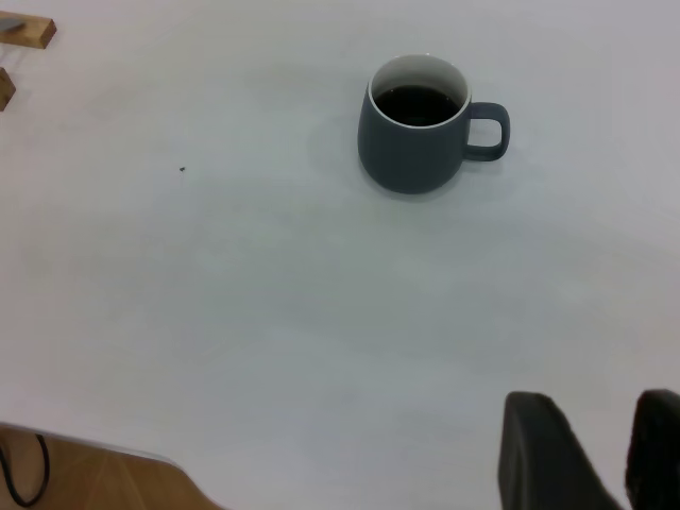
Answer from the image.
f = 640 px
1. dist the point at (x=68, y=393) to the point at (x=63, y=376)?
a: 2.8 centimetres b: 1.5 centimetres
b
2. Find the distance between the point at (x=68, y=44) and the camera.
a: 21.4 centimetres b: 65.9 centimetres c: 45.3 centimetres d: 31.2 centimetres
b
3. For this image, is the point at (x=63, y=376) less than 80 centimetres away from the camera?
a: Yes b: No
a
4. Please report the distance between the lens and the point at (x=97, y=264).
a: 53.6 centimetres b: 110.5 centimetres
a
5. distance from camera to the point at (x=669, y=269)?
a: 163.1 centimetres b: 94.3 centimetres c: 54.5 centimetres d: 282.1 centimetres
c
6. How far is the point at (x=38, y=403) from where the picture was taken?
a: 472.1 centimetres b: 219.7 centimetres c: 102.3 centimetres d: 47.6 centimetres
d
